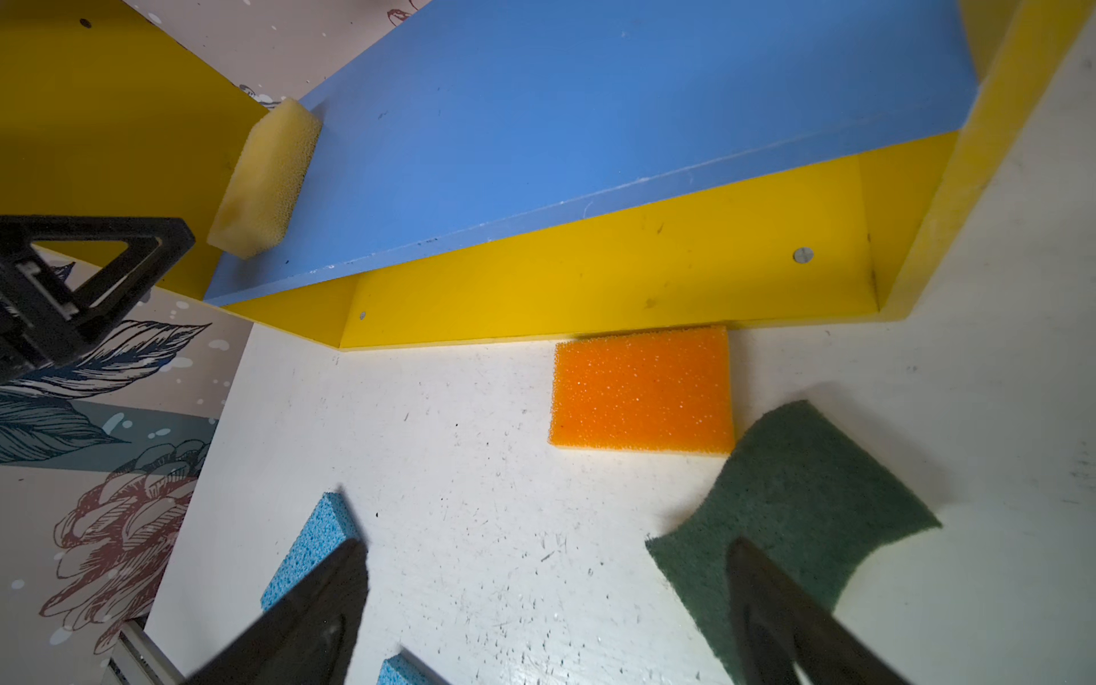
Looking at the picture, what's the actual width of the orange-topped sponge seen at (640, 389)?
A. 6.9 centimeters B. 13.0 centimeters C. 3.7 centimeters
A
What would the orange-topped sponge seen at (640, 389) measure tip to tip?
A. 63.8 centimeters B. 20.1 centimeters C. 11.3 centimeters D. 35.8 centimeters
C
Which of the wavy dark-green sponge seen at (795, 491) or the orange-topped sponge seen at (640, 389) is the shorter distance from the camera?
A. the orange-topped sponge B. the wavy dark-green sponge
B
